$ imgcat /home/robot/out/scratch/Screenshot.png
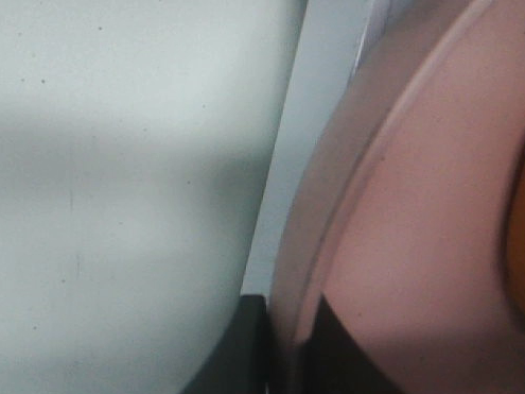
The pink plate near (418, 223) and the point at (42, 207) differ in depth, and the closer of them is the pink plate near (418, 223).
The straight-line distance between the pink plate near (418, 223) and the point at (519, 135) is 34 mm.
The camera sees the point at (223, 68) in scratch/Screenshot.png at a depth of 171 mm.
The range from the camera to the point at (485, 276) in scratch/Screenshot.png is 144 mm.
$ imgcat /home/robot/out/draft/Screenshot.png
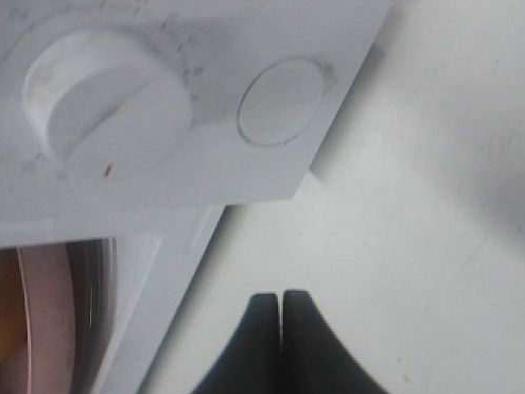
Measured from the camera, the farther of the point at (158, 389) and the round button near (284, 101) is the point at (158, 389).
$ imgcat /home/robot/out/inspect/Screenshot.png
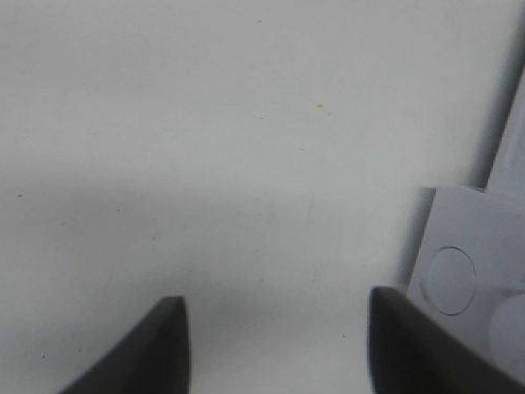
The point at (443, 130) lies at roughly 307 mm from the camera.
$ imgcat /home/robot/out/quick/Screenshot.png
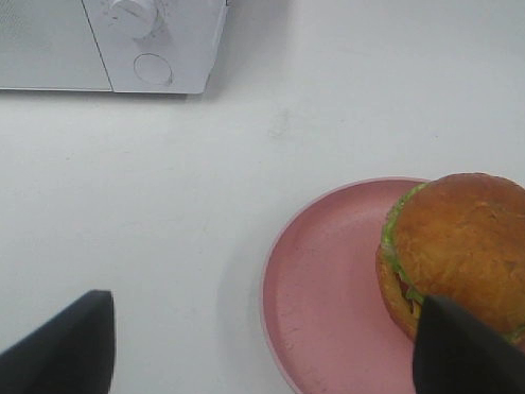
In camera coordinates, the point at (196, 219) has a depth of 445 mm.
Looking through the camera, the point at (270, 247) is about 393 mm away.
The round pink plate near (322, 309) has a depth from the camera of 381 mm.
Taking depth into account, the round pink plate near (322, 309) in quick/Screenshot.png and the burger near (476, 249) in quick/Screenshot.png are 126 mm apart.
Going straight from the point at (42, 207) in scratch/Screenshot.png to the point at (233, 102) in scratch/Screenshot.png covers 67 mm.
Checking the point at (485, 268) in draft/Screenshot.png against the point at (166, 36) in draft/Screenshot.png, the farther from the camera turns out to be the point at (485, 268) in draft/Screenshot.png.
